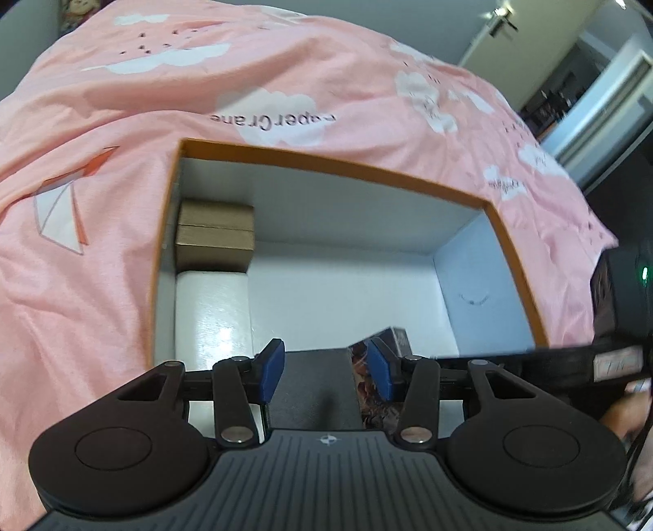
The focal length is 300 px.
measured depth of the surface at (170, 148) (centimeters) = 26.2
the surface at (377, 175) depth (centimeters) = 22.9
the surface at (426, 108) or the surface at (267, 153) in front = surface at (267, 153)
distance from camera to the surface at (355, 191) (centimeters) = 24.1
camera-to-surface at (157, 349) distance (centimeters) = 12.2
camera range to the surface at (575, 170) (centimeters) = 147.2
